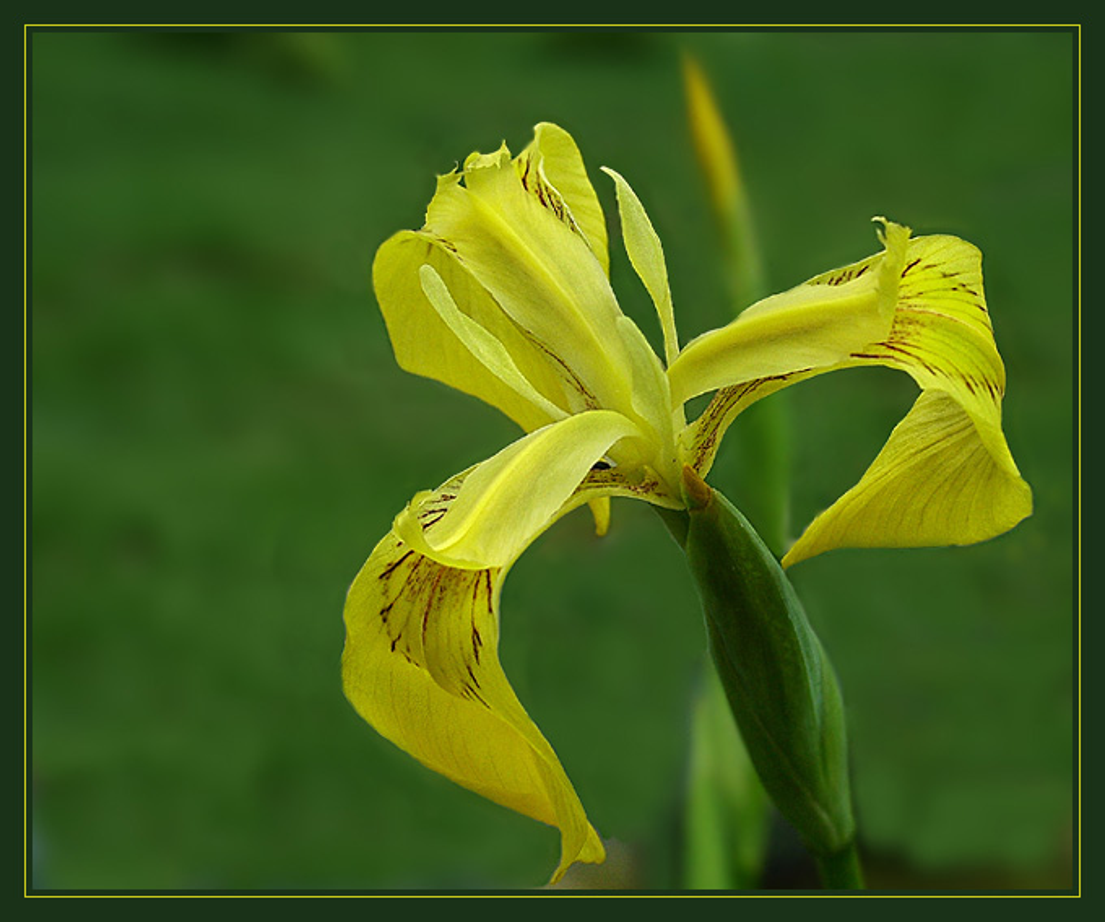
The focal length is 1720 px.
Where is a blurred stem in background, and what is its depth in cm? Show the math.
Location: (767, 503)
Edges: (696, 60), (728, 887)
Apparent size = √((728 - 696)² + (887 - 60)²) = 828 px
Actual size ≈ 12.9 cm
Distance = focal length × actual size / apparent size = 1720 × 12.9 / 828 = 26.8 cm
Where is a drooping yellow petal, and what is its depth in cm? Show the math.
Location: (452, 683)
Edges: (371, 556), (569, 862)
Apparent size = √((569 - 371)² + (862 - 556)²) = 364 px
Actual size ≈ 4.0 cm
Distance = focal length × actual size / apparent size = 1720 × 4.0 / 364 = 18.9 cm
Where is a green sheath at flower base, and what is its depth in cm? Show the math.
Location: (772, 670)
Edges: (688, 469), (837, 852)
Apparent size = √((837 - 688)² + (852 - 469)²) = 411 px
Actual size ≈ 4.7 cm
Distance = focal length × actual size / apparent size = 1720 × 4.7 / 411 = 19.7 cm
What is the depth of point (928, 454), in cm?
19.0
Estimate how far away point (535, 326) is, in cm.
21.0
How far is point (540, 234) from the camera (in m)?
0.214
